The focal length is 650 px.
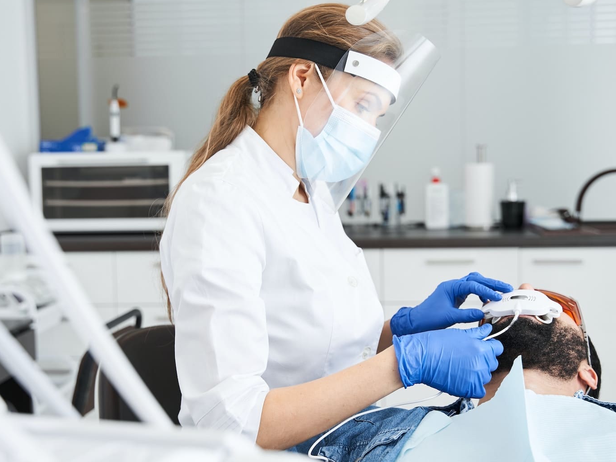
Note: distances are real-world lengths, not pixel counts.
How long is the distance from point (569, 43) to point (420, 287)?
1.42 metres

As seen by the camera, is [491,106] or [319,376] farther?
[491,106]

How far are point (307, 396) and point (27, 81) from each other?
2748mm

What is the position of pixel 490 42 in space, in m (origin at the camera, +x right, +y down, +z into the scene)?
(0.86, -0.90, 3.07)

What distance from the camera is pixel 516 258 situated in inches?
101

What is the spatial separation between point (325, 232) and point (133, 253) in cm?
154

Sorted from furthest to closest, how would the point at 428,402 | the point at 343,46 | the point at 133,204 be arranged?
the point at 133,204 > the point at 428,402 > the point at 343,46

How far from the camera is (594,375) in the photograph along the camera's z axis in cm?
125

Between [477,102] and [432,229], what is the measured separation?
697 millimetres

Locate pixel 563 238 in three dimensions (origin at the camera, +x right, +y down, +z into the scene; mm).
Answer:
(998, 31, 2531)

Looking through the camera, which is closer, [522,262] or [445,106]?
[522,262]

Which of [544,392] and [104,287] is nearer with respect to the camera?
[544,392]

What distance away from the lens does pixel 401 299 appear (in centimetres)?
260

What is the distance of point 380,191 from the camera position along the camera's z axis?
3.06 metres

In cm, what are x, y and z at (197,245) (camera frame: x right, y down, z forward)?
(-18, 2, 103)

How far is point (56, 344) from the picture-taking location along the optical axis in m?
2.82

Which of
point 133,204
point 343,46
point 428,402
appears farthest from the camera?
point 133,204

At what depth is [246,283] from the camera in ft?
3.42

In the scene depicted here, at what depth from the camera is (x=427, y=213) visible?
115 inches

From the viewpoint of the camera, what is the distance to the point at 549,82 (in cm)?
306

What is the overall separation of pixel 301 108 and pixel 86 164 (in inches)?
72.7

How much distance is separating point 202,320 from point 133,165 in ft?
6.43

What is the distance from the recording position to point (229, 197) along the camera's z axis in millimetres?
1105
